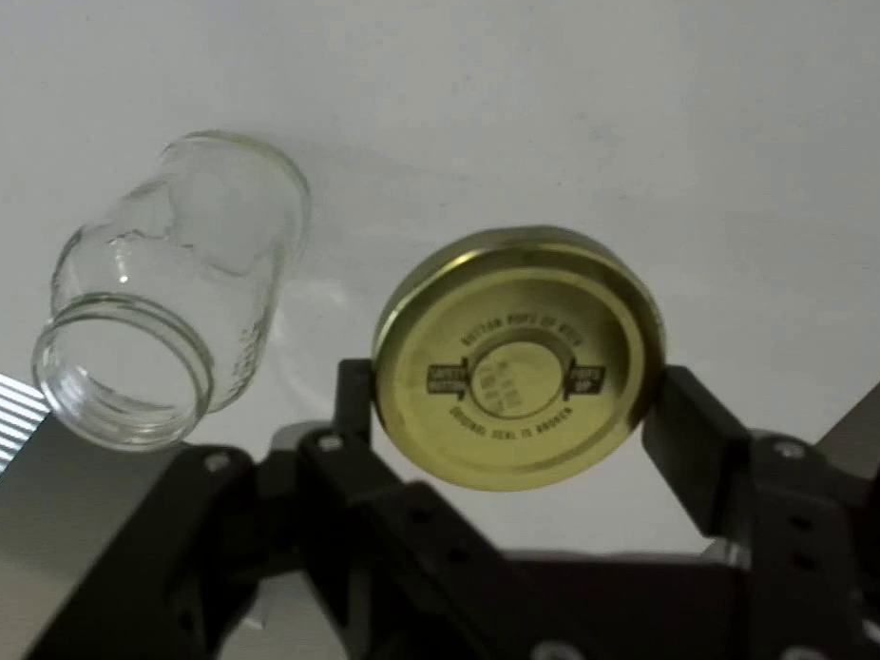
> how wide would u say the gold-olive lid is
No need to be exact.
About 7 centimetres across.
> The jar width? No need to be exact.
Close to 8 centimetres.
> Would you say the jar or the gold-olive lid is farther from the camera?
The farther one is the jar.
